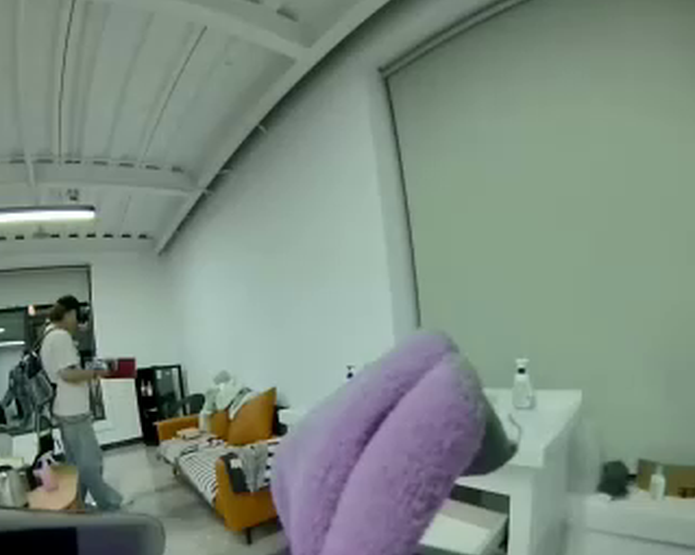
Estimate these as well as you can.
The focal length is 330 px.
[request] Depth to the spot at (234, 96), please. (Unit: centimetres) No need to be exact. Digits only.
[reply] 237
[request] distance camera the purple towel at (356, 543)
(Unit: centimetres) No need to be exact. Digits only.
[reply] 6
